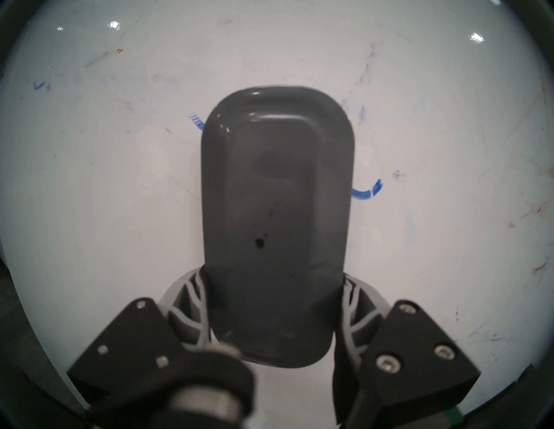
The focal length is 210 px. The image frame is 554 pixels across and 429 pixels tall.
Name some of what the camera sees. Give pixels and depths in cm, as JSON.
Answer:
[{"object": "eraser", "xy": [277, 215], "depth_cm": 7.7}]

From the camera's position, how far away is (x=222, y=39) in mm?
86

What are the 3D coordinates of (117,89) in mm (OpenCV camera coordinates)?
(-86, -67, 100)

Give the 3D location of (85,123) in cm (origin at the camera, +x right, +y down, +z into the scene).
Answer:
(-11.6, -5.4, 10.9)

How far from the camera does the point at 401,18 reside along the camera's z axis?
71 mm

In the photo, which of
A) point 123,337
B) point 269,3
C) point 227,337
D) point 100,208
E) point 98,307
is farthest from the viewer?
point 98,307

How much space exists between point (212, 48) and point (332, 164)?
78mm

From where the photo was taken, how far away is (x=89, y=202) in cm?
12.5

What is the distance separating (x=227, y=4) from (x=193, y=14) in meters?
0.018

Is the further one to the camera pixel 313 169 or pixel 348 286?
pixel 348 286

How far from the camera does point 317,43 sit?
81mm

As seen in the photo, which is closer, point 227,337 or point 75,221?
point 227,337

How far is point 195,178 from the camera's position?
4.25 inches

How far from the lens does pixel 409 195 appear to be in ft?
0.306

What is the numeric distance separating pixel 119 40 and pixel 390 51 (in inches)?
5.44

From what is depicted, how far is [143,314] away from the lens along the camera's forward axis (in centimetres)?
6.5

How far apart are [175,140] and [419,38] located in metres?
0.123

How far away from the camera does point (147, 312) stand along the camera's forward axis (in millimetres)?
67
